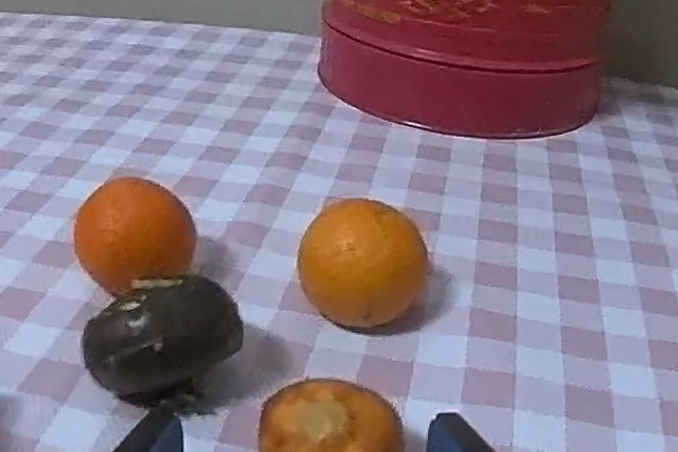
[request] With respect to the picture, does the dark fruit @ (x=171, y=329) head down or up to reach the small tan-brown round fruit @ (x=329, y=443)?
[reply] down
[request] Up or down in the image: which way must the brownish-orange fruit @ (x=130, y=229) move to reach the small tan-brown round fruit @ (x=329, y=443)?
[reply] down
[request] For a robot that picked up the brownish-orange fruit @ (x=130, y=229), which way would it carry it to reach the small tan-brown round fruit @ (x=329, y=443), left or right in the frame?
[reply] right
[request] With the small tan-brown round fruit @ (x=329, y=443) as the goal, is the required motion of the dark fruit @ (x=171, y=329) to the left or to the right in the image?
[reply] right
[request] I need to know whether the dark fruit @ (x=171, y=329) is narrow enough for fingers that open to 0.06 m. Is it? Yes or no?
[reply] yes
